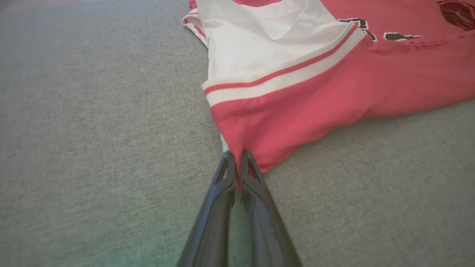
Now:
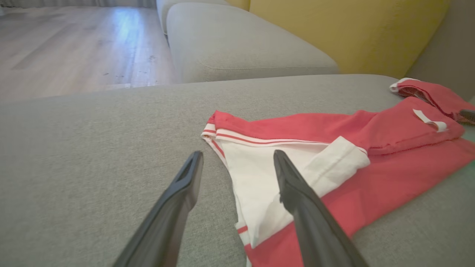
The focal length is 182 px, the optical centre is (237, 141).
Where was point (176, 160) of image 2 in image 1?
[130, 64]
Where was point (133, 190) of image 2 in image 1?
[67, 97]
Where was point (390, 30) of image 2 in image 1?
out of view
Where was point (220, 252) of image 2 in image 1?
[179, 172]
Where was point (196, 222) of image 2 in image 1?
[148, 135]
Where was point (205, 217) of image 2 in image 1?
[162, 129]
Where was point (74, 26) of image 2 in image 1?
out of view
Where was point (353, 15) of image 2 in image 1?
out of view
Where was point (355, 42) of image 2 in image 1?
out of view
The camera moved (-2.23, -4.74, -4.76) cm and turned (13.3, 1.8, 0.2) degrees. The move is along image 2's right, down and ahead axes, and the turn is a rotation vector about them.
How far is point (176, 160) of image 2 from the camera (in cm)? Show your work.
Match in image 1: (130, 64)
Lens distortion: small
Corrected for the turn = (130, 64) rotated by (-13.3, -1.8, -0.2) degrees = (129, 110)
Disparity in y = 110 - 160 = -50 px
Pixels from centre = 110 - 141 = -31 px
Depth = (focal length × move down - pixels from centre × move ahead) / disparity = (182 × (-4.74) - (-31) × (-4.76)) / (-50) = (-862.68 - 147.56) / (-50) = -1010.24 / (-50) = 20.2 cm
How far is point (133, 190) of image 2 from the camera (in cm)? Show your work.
Match in image 1: (67, 97)
Lens distortion: too large to triangulate
Estimated depth ≈ 16.6 cm
